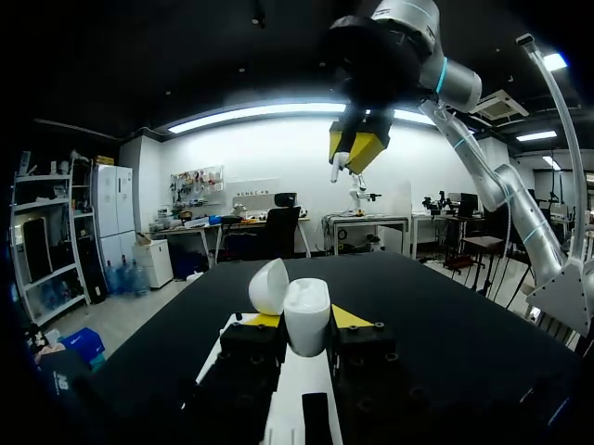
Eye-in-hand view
The surface at 402,160 appears at a camera distance of 3.06 metres.
The surface at 446,148 has a depth from the camera of 3.07 metres.
The surface at 343,233 has a depth from the camera of 2.89 metres.
The surface at 215,82 and the surface at 250,334 differ in depth, and the closer of them is the surface at 250,334.
In camera coordinates, the surface at 165,343 has a depth of 0.21 metres.
The distance from the surface at 250,334 to the surface at 215,82 is 3.63 metres.
